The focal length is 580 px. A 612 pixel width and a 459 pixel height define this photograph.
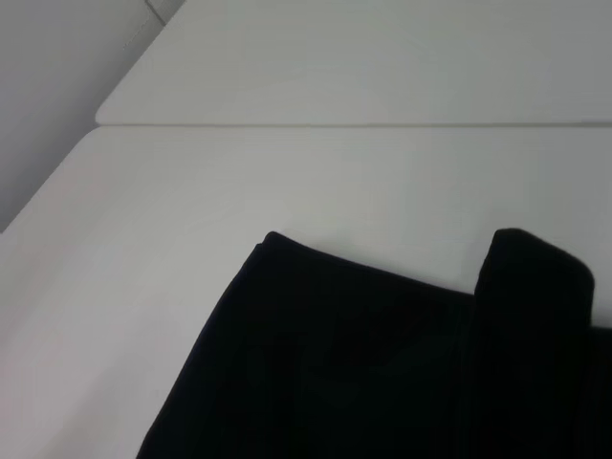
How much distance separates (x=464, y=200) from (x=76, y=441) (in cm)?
28.1

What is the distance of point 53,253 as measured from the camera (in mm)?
539

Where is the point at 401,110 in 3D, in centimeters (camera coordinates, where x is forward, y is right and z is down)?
(41.1, 6.4, -8.6)

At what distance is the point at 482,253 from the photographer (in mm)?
304

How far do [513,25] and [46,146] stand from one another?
21.54 inches

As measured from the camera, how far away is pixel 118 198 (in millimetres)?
543

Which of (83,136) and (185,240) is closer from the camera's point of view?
(185,240)

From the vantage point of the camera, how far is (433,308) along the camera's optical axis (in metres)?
0.29

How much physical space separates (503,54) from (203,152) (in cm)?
26.1

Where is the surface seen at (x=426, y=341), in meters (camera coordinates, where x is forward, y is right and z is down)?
(0.281, 0.056, 0.053)

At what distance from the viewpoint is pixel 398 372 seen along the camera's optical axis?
278 millimetres

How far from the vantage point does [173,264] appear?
43.4 centimetres

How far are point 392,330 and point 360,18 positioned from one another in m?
0.33

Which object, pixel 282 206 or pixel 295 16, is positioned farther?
pixel 295 16

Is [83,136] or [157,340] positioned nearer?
[157,340]

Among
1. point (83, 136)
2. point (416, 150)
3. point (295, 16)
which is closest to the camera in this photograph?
point (416, 150)

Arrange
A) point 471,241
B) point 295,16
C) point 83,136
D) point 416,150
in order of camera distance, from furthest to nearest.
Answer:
point 83,136 > point 295,16 > point 416,150 > point 471,241

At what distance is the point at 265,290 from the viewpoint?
1.153ft

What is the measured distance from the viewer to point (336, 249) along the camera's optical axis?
0.36 metres

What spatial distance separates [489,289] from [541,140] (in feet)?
0.35

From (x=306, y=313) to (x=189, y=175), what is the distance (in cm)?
22.5

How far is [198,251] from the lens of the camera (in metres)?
0.43

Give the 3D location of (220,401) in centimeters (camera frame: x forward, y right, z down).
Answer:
(31.0, -4.8, 9.0)
